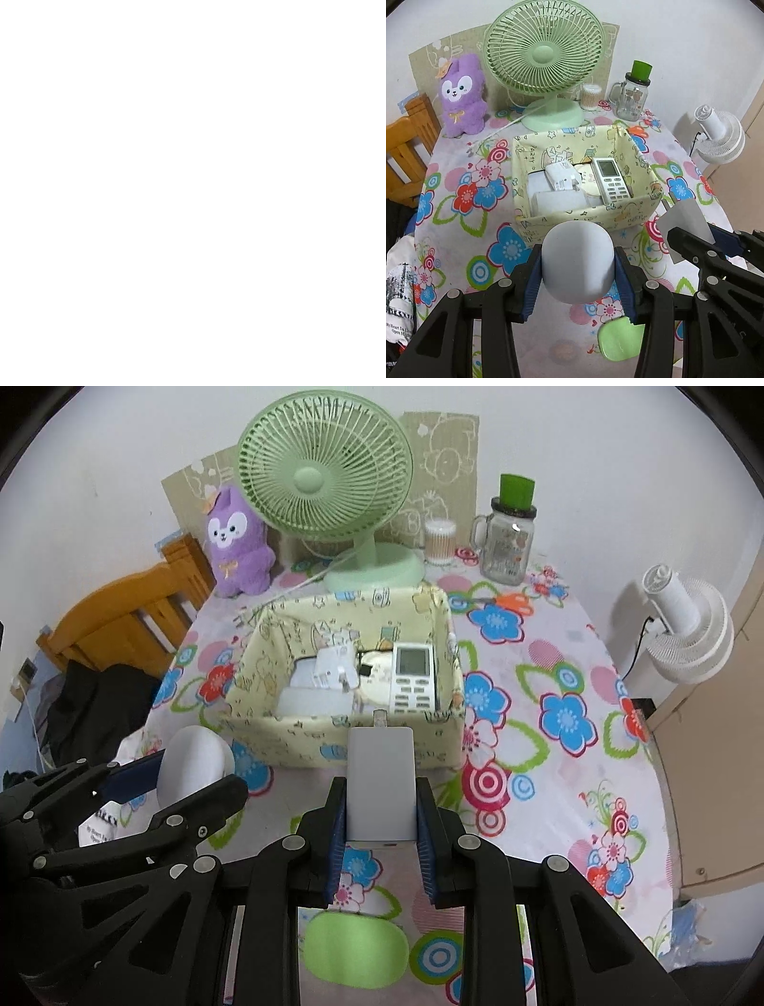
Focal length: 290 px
Is distance camera to the spot at (x=515, y=525) smaller than 80 cm? Answer in JSON.
=> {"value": true}
Depth reading at the white rectangular block seen at (x=379, y=783)? In centimetres, please. Answer in JSON.
=> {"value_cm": 10.4}
Is distance camera to the spot at (x=380, y=756) smaller than 8 cm? Answer in JSON.
=> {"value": false}
Who's farther from the camera here, the spot at (x=171, y=730) or the remote control seen at (x=413, y=677)? Answer in JSON.
=> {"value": "spot at (x=171, y=730)"}
Along the viewing direction, how far away is the spot at (x=625, y=663)? In centimetres, please. Answer in JSON.
=> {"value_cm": 55.8}
What's the camera's distance to the spot at (x=355, y=586)? In centimetres, please. Answer in JSON.
=> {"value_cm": 42.7}
How far from the camera would you say the spot at (x=367, y=875) is? In centimetres, please. Answer in JSON.
=> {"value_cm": 23.4}
Could you work out the distance between the remote control seen at (x=413, y=677) and the white rectangular block seen at (x=379, y=783)? In centimetres, please. Answer in JSON.
=> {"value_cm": 20.2}
